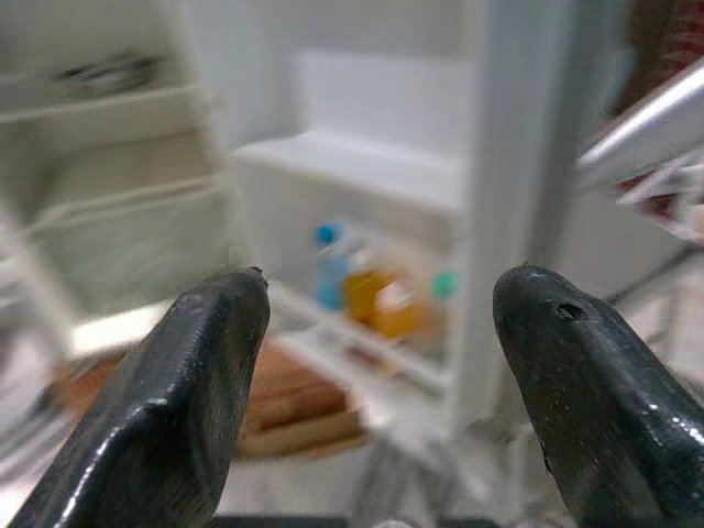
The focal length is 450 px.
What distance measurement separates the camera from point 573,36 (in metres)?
0.295

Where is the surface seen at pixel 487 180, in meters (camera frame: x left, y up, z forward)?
(-0.101, 0.062, 0.341)

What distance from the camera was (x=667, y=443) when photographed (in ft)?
0.184

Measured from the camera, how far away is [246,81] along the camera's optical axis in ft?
1.728

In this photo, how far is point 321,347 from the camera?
68.8 centimetres

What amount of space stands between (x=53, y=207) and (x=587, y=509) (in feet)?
3.121

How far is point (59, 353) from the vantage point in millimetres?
819

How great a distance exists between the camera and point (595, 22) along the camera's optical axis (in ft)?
0.967

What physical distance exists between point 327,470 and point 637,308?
1.993 feet

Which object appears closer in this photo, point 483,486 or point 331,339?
point 331,339

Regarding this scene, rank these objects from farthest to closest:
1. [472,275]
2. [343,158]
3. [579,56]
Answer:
[343,158] > [472,275] > [579,56]

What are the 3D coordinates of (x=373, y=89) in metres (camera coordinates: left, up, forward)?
(-0.019, 0.174, 0.454)

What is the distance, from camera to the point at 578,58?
1.005ft

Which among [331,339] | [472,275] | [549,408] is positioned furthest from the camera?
[331,339]

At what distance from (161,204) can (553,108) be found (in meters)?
0.707

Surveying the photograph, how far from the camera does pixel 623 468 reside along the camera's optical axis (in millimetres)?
61

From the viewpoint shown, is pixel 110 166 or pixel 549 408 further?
pixel 110 166

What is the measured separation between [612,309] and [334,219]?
52.7 centimetres

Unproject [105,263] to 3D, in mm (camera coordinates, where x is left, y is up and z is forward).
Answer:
(472, -2, 849)

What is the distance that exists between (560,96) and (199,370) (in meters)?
0.333

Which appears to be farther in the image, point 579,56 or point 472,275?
point 472,275

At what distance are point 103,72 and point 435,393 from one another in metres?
0.755

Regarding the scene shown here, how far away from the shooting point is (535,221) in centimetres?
38.3
